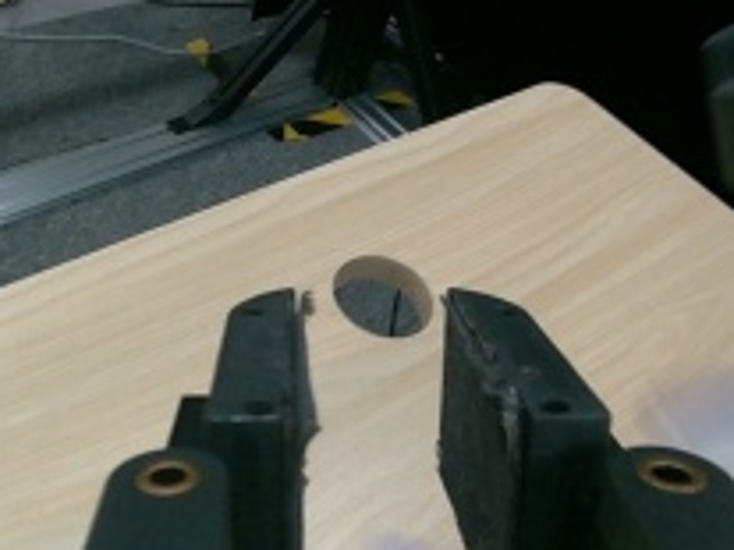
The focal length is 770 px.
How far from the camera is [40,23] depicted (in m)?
1.391

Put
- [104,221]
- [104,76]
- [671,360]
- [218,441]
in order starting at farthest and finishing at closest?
[104,76], [104,221], [671,360], [218,441]

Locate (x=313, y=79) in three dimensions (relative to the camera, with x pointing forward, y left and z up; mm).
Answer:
(1479, 104, 371)

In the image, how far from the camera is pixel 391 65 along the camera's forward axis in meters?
1.480

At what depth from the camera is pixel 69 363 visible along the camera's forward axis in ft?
0.967

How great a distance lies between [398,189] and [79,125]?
39.14 inches

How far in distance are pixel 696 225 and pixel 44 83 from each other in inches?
45.29

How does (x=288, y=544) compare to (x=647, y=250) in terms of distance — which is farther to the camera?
(x=647, y=250)

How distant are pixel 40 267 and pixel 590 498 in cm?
109.1

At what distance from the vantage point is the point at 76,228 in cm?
111.5

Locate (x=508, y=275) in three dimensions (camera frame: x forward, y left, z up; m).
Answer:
(0.398, -0.071, 0.000)

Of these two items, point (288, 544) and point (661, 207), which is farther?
point (661, 207)

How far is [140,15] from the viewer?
1.483 metres

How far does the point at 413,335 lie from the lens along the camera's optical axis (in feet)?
1.162

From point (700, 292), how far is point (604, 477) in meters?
0.393

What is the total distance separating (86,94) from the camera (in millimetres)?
1305

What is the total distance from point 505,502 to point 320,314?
0.895 ft

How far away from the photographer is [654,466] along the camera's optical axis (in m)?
0.071

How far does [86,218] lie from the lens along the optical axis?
3.722 feet

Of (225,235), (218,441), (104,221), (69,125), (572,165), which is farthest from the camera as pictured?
(69,125)

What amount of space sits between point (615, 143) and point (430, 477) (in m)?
0.287

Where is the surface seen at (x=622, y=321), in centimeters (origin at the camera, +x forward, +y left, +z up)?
(39.9, -12.8, -2.4)
